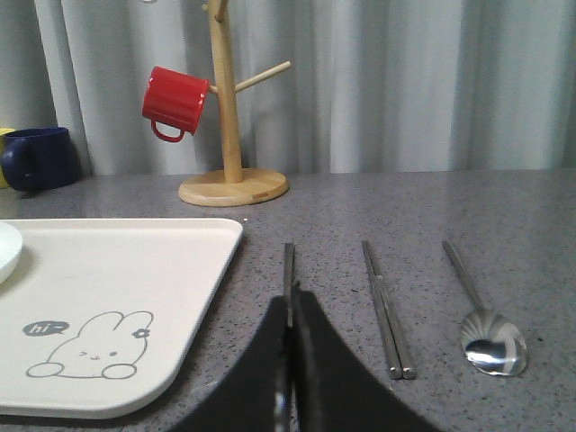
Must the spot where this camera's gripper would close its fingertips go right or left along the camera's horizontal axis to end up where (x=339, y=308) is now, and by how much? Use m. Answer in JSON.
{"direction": "right", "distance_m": 0.037}

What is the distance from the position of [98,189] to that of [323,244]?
0.370 metres

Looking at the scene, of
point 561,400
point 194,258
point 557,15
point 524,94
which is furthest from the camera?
point 524,94

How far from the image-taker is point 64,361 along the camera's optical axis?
10.90 inches

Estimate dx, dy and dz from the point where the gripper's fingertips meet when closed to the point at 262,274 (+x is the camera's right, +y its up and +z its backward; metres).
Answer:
(-0.022, -0.027, -0.259)

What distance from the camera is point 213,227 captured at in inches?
18.16

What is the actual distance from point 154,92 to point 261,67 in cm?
17.8

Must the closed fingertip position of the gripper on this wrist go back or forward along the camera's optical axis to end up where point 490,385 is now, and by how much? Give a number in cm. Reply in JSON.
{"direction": "forward", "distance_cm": 13.0}

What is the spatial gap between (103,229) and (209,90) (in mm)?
208

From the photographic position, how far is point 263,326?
0.310 ft

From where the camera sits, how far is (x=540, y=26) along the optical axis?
58.2 centimetres

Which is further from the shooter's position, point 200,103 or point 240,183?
point 240,183

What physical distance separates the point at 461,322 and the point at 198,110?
0.373m

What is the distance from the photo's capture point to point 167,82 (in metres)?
0.522

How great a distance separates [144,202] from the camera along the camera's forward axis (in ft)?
1.869

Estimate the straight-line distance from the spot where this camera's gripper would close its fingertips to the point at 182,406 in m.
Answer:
0.157

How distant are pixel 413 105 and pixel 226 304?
0.437m

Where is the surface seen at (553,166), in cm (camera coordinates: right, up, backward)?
(38.5, 5.5, -64.3)

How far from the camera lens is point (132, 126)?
2.322 ft

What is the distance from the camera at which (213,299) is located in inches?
13.50

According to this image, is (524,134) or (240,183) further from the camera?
(524,134)

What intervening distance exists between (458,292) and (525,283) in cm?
5.6

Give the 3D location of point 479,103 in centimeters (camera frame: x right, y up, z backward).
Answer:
(27.5, 14.5, -63.3)

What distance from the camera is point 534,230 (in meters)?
0.439

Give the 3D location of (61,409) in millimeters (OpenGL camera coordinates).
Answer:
(-111, -102, -223)

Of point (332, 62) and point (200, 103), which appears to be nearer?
point (200, 103)

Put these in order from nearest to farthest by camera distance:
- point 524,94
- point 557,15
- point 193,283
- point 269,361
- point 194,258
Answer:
point 269,361 < point 193,283 < point 194,258 < point 557,15 < point 524,94
